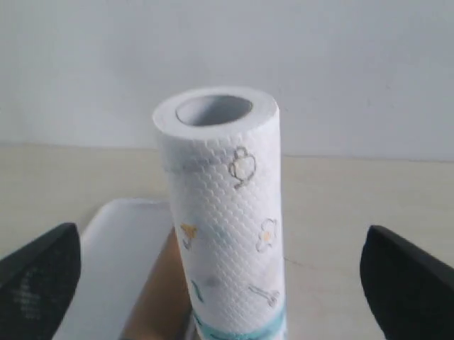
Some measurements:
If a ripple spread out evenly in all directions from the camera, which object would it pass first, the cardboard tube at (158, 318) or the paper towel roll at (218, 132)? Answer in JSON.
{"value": "the paper towel roll"}

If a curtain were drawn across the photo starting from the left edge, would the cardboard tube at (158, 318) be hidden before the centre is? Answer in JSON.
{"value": "yes"}

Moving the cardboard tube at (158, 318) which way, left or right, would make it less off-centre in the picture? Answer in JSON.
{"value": "right"}

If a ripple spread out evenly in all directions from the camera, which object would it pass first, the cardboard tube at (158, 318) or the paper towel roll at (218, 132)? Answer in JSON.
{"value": "the paper towel roll"}

